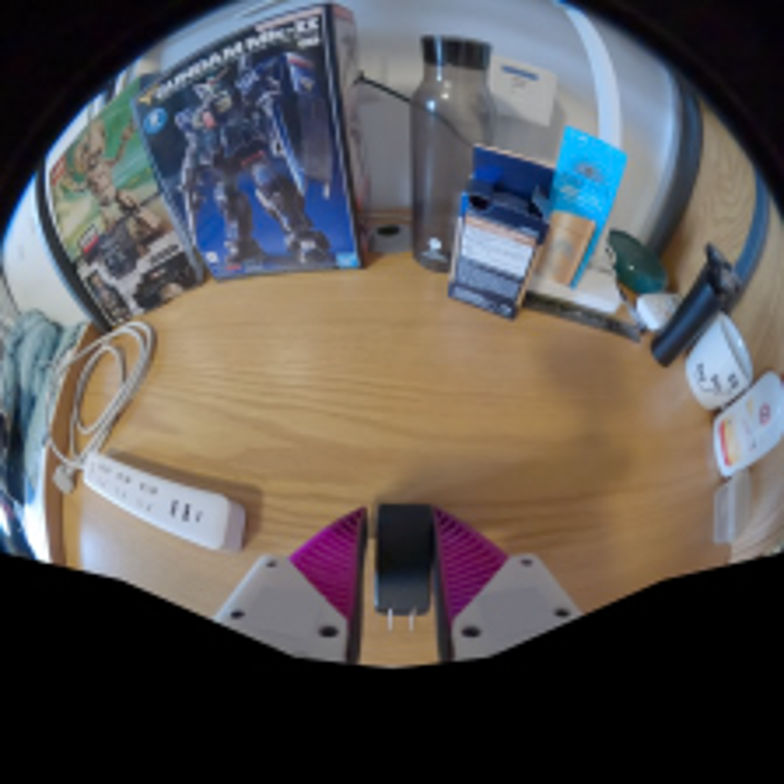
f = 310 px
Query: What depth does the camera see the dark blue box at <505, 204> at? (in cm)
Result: around 18.0 cm
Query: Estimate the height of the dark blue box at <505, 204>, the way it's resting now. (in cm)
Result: around 14.2 cm
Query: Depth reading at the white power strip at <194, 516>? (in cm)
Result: around 17.1 cm
